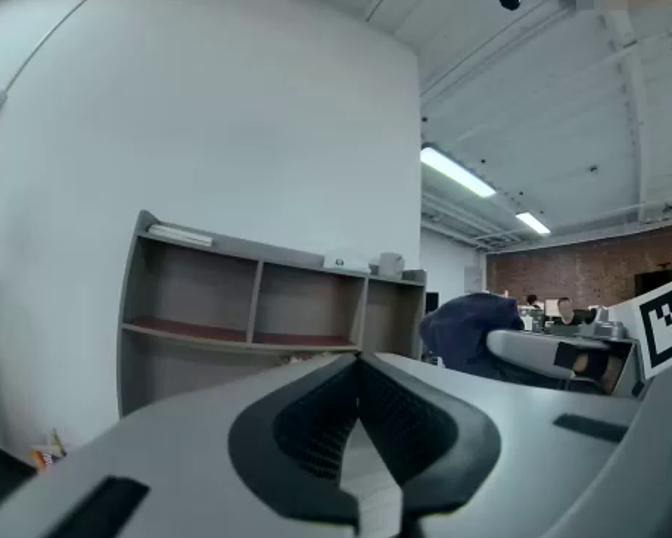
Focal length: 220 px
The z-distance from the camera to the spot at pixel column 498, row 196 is 114in.
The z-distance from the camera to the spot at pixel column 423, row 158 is 72in.
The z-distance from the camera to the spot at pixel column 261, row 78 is 28in.
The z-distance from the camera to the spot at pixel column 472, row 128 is 72in.
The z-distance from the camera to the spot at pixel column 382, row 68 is 39in.
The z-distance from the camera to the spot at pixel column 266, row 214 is 27in.
